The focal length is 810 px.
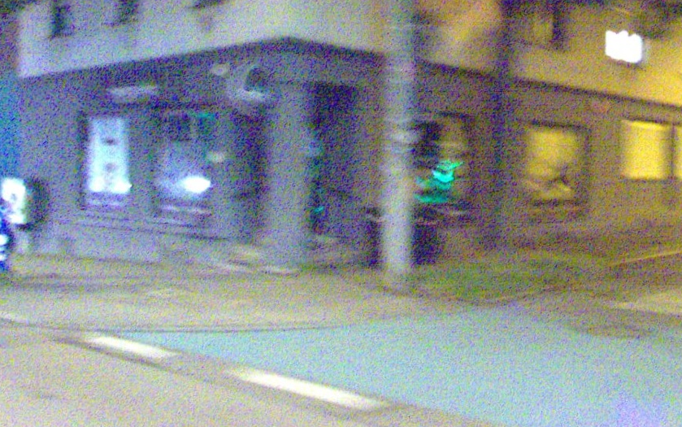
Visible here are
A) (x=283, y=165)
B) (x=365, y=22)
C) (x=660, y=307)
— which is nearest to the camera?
(x=660, y=307)

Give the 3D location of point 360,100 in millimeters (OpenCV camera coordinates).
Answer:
(366, -1954, 14457)

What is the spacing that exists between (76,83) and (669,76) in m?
15.5

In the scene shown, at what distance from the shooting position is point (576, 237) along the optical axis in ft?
62.6

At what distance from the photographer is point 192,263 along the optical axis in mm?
15471

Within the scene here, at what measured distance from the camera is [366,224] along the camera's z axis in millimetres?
14576

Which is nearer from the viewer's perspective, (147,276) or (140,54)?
(147,276)

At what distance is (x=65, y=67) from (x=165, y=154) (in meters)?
4.48

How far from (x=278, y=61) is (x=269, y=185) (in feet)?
8.41

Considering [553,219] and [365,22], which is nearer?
[365,22]

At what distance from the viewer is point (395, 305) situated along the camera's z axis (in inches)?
425

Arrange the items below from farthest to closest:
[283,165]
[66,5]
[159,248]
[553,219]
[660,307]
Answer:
[66,5] → [553,219] → [159,248] → [283,165] → [660,307]

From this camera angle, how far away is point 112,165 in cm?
1800

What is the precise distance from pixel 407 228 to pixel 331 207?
3.61 metres

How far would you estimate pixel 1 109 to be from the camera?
2609 centimetres

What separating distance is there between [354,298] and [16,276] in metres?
7.36

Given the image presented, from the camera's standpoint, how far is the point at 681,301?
10524 millimetres

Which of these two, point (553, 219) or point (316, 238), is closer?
point (316, 238)

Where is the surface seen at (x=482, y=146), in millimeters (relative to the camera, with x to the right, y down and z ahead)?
(2960, -1340, 16633)

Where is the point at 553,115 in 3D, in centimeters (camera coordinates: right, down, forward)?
(493, -220, 1830)

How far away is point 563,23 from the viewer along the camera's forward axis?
1861 centimetres

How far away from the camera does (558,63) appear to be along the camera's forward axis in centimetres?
1837

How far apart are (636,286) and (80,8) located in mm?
13308
